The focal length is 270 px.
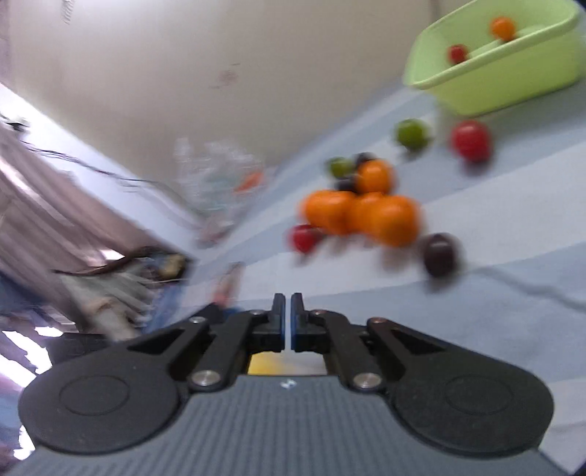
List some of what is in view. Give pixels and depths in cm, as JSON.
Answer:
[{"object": "tub", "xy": [494, 84], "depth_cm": 12.8}]

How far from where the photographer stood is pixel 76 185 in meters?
0.787

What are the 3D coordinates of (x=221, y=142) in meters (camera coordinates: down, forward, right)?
(-0.220, 0.609, -0.159)

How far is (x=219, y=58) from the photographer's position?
16.62 inches

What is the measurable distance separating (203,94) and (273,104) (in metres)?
0.157

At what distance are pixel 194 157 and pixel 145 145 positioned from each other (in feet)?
0.623

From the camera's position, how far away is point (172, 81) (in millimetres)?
483

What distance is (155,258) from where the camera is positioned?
0.921 m

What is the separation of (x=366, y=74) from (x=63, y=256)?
1.405 m

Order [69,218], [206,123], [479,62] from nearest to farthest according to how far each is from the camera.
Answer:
[479,62], [206,123], [69,218]

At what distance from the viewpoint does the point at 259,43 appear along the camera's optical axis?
0.385m

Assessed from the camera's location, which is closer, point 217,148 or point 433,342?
point 433,342

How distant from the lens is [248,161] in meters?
0.617

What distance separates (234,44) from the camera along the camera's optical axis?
1.291 ft

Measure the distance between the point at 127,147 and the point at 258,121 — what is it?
1.506 ft

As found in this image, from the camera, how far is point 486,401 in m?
0.040

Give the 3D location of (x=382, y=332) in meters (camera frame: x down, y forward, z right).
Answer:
(0.030, 0.078, 0.030)

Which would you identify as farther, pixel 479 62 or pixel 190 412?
pixel 479 62
